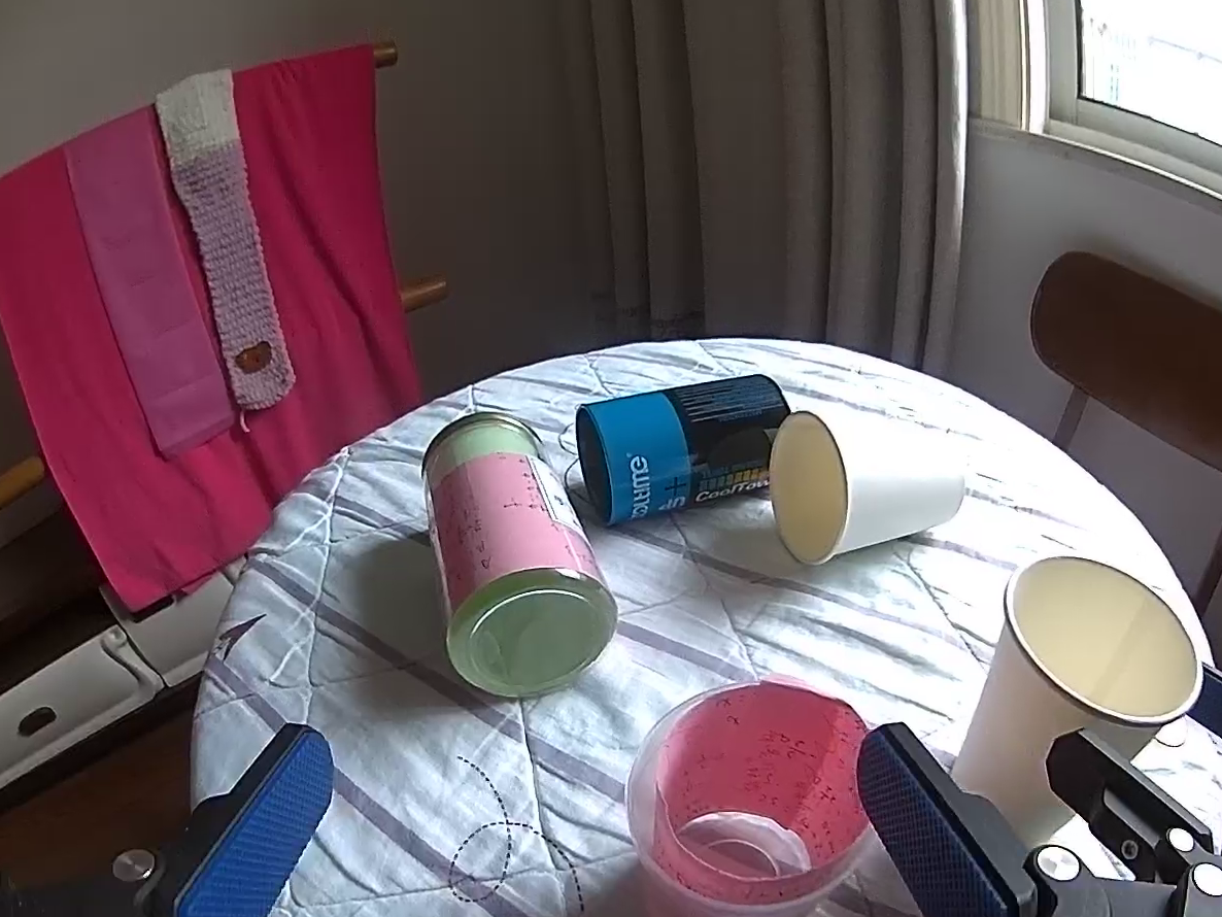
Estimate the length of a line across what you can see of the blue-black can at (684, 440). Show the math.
Real size ≈ 6.0 cm
Endpoints: (674, 388), (698, 503)
Apparent size = √((698 - 674)² + (503 - 388)²) = 117 px
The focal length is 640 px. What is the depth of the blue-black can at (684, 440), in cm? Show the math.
Distance = focal length × real size / apparent size = 640 × 6.0 / 117 = 32.8 cm
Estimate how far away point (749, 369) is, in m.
0.47
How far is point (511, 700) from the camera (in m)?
0.25
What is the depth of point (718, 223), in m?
1.01
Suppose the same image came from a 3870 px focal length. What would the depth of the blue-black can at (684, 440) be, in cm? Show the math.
Distance = focal length × real size / apparent size = 3870 × 6.0 / 117 = 198.5 cm
